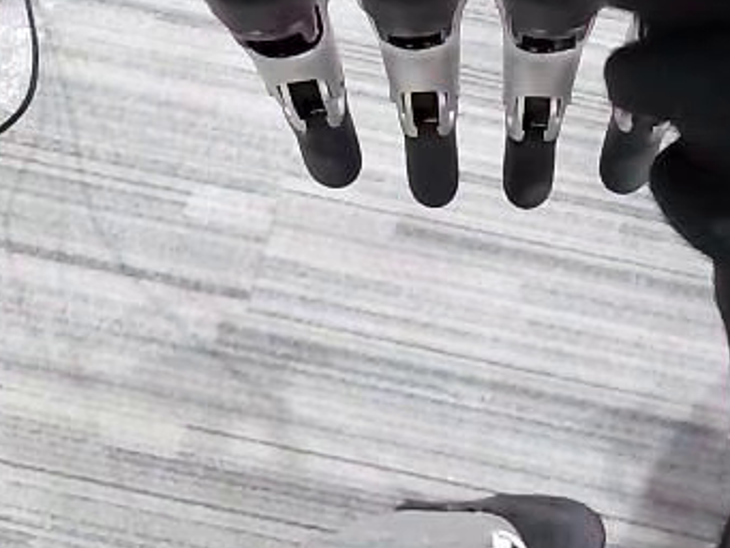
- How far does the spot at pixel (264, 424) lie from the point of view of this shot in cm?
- 60.6 centimeters
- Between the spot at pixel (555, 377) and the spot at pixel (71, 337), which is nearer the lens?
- the spot at pixel (555, 377)
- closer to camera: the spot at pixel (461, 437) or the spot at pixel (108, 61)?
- the spot at pixel (461, 437)
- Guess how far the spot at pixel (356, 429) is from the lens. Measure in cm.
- 58.7 centimeters
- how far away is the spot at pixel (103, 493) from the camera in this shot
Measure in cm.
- 61.6 centimeters
